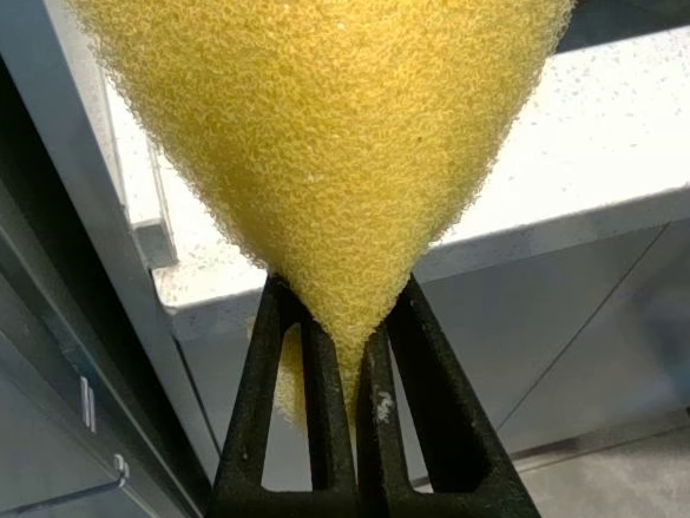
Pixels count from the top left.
real distance pixel (596, 401) to pixel (18, 35): 30.4 inches
nearer item, pixel (30, 38) vs pixel (152, 493): pixel (30, 38)
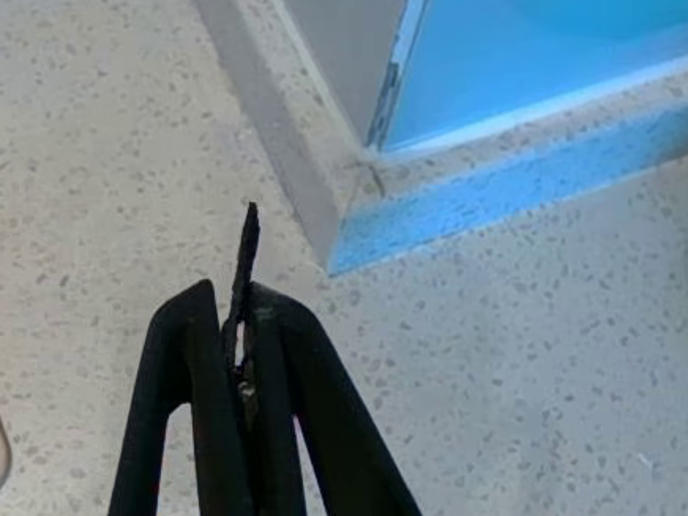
real distance pixel (542, 497) to pixel (633, 131): 5.0 inches
nearer item, pixel (542, 497) vs pixel (209, 57): pixel (542, 497)
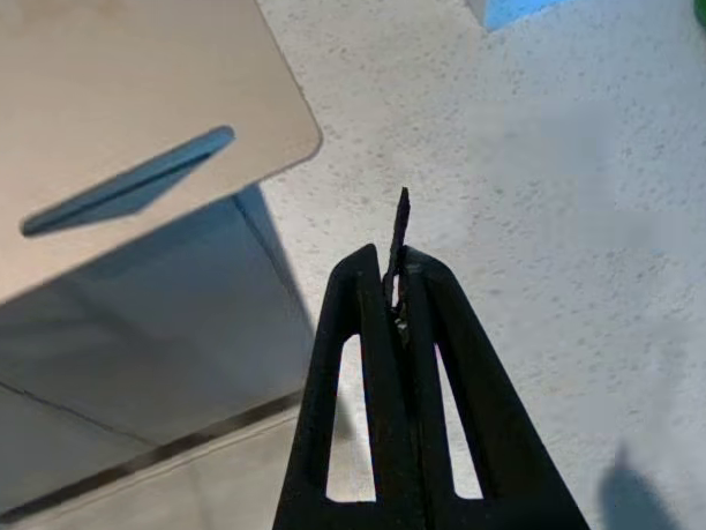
real distance pixel (113, 509) to pixel (625, 65): 42.7 inches
nearer item, pixel (547, 187) vs pixel (113, 509): pixel (547, 187)
